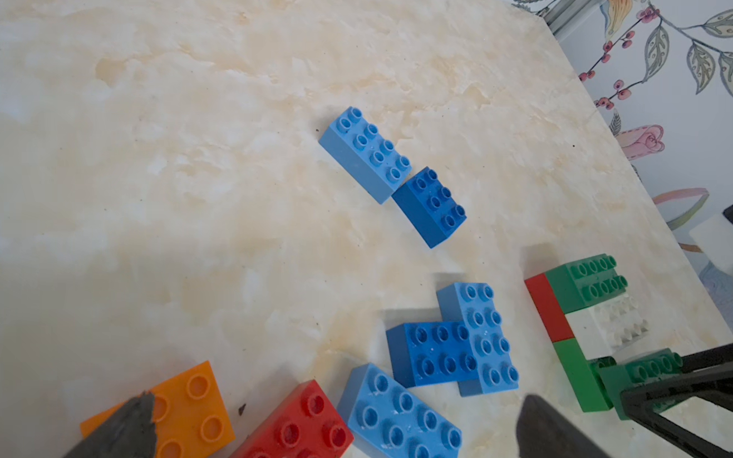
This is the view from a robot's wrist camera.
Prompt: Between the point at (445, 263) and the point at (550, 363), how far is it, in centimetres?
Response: 10.5 centimetres.

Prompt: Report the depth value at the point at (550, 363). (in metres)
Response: 0.293 metres.

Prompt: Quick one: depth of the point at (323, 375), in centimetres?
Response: 20.0 centimetres.

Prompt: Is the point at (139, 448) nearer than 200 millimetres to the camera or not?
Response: Yes.

